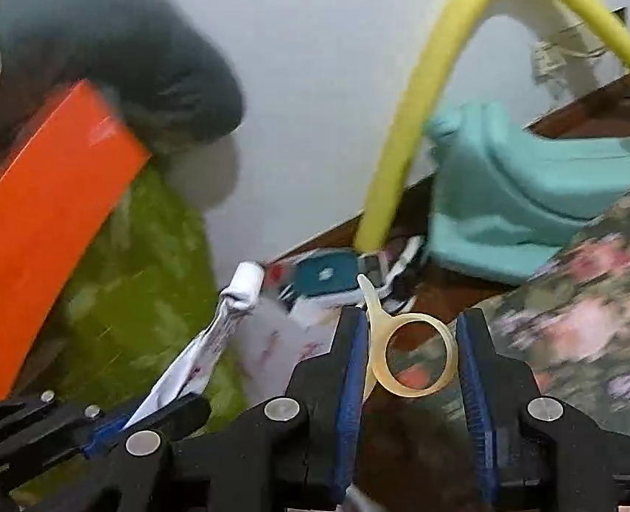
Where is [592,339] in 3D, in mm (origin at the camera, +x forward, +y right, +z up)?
(269, 188, -63)

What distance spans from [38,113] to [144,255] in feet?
0.67

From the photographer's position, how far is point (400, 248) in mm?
968

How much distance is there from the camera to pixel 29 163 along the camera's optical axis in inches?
11.00

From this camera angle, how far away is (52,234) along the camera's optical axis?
299 mm

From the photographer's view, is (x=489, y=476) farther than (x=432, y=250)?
No

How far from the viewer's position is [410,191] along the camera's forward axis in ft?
3.17

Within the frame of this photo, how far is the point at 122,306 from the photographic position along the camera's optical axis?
0.40m

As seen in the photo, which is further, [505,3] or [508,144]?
[505,3]

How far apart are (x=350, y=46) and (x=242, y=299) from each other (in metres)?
0.66

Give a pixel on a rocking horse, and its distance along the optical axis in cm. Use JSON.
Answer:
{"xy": [537, 197], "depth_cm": 69.0}

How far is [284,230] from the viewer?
3.182 feet

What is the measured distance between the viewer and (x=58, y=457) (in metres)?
0.16

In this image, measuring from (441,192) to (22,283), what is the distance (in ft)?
2.39

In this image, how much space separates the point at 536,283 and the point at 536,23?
2.322 ft

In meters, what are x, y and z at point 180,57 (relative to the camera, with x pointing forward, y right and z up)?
(0.495, -0.171, 0.231)

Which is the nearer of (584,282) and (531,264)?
(584,282)

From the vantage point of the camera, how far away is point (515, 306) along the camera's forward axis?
1.092ft
